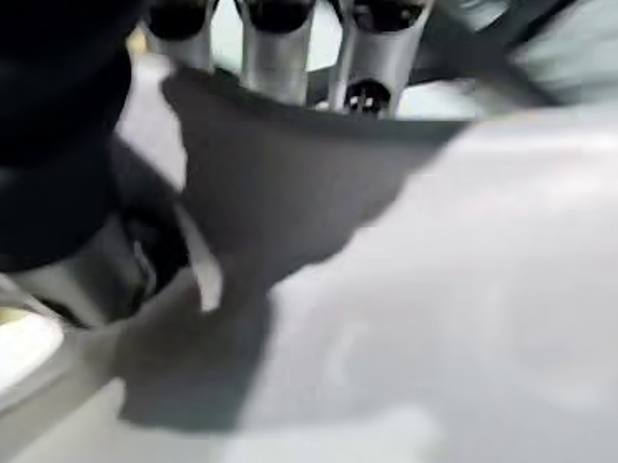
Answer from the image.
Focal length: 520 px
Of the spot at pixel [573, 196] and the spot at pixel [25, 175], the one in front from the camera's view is the spot at pixel [25, 175].
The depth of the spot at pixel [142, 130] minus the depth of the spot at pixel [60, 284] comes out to 0.026m.
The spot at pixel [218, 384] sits 0.097m from the camera.
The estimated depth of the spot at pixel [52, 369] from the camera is 0.101m.
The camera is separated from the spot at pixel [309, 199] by 0.107m.
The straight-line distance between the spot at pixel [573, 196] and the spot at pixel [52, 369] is 0.107m.
